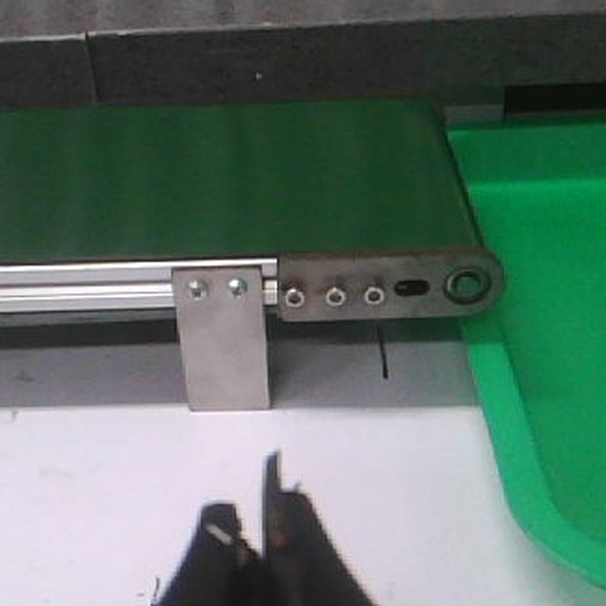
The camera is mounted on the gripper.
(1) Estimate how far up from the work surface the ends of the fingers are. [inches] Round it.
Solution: ~6 in
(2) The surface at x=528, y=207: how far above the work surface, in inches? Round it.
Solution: ~0 in
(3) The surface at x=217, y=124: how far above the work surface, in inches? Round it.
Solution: ~3 in
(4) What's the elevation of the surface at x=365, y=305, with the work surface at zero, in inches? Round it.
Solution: ~2 in
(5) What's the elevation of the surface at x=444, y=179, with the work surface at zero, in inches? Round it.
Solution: ~3 in
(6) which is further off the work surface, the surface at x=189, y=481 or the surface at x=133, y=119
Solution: the surface at x=133, y=119
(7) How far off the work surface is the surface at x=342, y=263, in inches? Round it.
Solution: ~3 in
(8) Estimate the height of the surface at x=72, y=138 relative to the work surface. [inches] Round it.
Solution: ~3 in
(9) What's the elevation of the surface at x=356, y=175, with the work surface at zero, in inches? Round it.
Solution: ~3 in
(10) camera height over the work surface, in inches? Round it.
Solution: ~10 in
